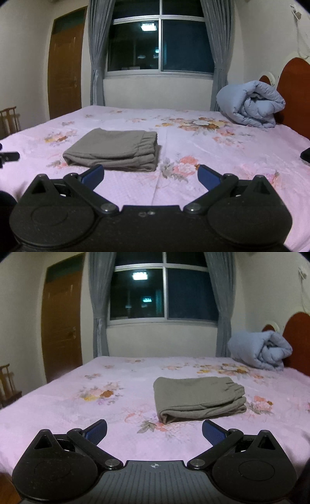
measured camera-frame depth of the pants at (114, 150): 414mm
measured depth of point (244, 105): 832mm
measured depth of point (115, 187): 314mm
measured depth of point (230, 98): 903mm
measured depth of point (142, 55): 1847mm
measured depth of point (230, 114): 916mm
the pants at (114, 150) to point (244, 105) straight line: 888mm
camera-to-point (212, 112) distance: 1365mm
